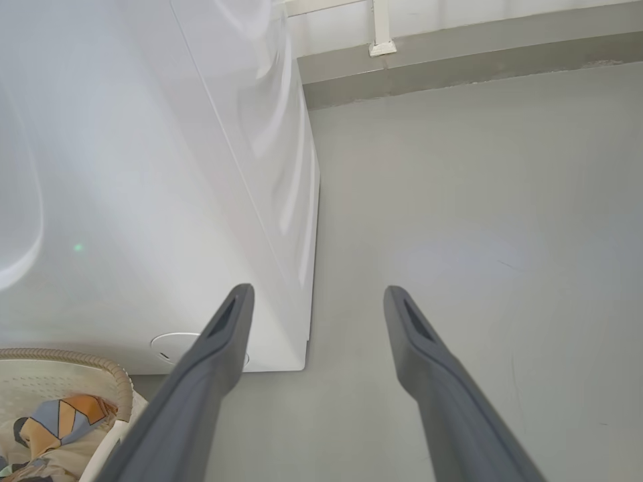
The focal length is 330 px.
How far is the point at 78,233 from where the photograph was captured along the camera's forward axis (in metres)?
0.206

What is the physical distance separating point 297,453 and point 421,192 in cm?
42.1

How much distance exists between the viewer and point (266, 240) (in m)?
0.269

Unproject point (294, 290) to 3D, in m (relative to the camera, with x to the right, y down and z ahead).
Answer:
(-0.029, 0.053, 0.348)

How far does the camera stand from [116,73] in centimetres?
13.3

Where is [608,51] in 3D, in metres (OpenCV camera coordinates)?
(0.628, -0.414, 0.699)

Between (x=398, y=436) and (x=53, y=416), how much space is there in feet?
1.213

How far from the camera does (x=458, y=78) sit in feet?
2.466

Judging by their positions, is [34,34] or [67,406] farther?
[67,406]

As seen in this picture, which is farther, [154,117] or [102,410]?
[102,410]

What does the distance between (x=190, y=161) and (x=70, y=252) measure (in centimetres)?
13.1

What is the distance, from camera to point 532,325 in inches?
14.75

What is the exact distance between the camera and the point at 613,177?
1.630ft

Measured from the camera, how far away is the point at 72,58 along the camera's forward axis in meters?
0.129

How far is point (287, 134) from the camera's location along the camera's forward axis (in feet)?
1.242

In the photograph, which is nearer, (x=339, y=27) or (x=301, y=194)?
(x=301, y=194)

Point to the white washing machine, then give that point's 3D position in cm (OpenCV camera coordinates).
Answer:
[115,167], at (-11.0, -3.9, 16.8)

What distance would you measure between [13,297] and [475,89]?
0.876m
